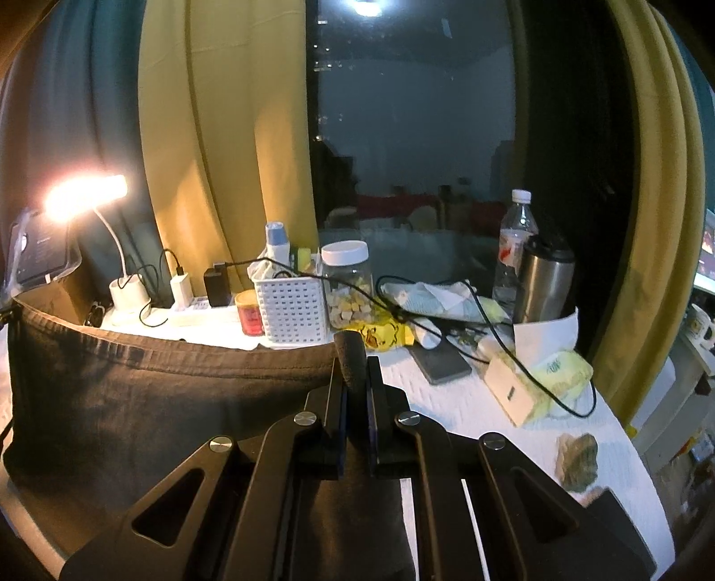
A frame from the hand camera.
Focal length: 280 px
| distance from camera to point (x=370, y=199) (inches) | 22.7 |
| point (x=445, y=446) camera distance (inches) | 2.4 |
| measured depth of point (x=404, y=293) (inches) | 14.6 |
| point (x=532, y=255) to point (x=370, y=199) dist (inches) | 14.3 |
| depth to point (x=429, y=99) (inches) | 19.8 |
